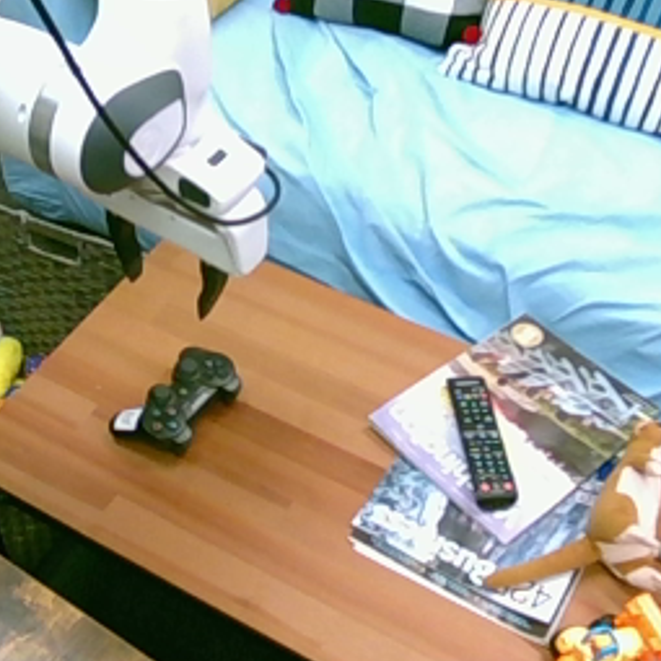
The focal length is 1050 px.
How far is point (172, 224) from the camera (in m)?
0.939
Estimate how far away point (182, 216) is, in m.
0.922
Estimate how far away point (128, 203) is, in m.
0.961
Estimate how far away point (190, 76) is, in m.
0.810
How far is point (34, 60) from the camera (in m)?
0.768
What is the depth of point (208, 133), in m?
0.874
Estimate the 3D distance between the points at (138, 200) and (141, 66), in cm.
20.2
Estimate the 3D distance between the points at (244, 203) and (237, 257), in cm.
4.9
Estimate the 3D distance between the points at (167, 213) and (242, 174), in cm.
9.5
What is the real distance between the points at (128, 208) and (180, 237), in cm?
6.0
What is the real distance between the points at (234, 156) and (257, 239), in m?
0.077
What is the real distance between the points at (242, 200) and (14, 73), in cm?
22.0
